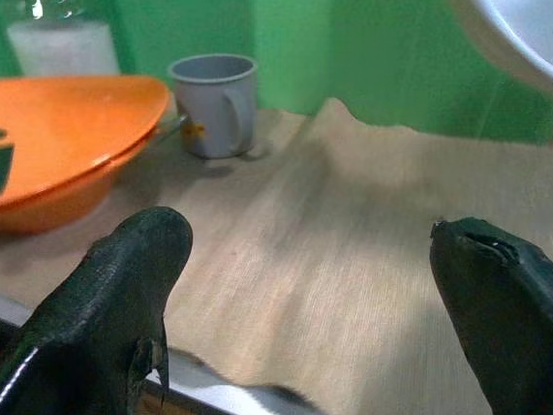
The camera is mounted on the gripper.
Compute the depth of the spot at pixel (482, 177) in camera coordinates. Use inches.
13.9 inches, roughly.
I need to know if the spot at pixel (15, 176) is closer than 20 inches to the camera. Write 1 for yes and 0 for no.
1
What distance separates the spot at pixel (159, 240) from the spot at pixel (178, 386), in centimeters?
About 14.7 centimeters, straight-line.
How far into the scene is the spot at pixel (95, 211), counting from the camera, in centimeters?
30.6 centimeters or so.
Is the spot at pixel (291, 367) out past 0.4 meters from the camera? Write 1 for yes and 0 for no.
0
